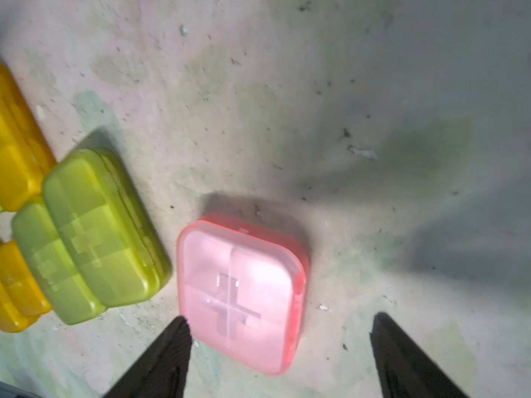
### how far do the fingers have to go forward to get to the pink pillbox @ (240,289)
Estimated 2.8 cm.

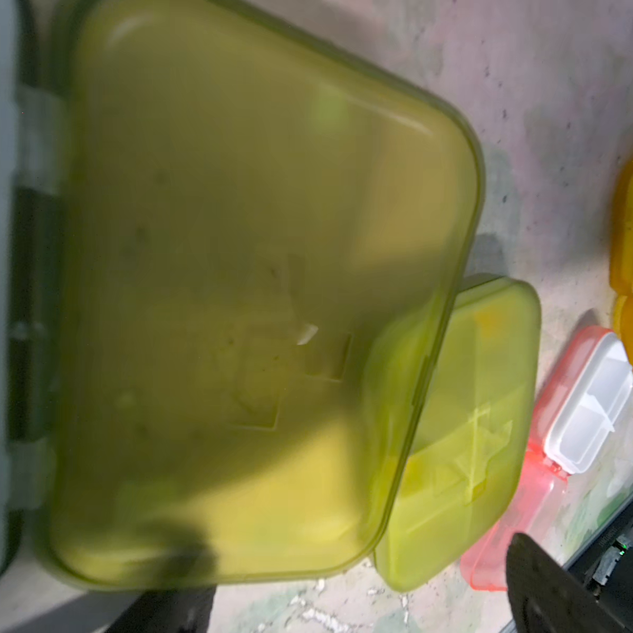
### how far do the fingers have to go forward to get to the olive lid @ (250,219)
Estimated 1.5 cm.

